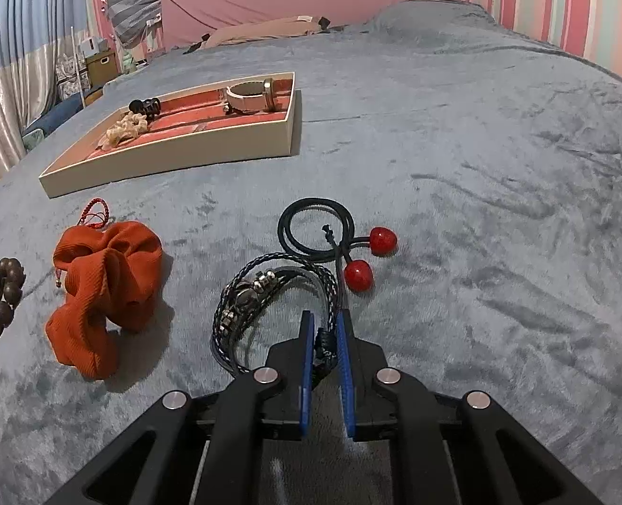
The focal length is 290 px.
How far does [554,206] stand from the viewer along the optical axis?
0.611 feet

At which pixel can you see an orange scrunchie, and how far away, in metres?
[106, 287], 0.102 metres

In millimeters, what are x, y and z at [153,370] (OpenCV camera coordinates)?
(-81, 60, 126)

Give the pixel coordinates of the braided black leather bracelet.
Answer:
[251,297]

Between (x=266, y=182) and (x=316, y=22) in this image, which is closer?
(x=266, y=182)

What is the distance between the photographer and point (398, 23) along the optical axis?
990 mm

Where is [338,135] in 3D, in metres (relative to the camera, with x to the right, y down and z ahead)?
(0.027, -0.118, 0.281)

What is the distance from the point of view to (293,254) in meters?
0.173

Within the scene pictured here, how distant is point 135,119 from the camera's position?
355mm

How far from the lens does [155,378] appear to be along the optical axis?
0.123 meters

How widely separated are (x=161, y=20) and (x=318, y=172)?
2.136 m

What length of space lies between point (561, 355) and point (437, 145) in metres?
0.217

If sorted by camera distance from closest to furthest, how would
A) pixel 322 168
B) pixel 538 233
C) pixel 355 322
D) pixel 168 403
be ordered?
pixel 168 403
pixel 355 322
pixel 538 233
pixel 322 168

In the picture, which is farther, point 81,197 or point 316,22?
point 316,22

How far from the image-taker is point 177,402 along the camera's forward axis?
0.207ft

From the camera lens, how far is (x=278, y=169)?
0.240 metres

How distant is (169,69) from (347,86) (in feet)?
2.701

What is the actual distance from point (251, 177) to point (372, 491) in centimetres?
22.8

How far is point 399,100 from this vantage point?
0.361 meters

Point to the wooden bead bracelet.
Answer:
(2, 299)
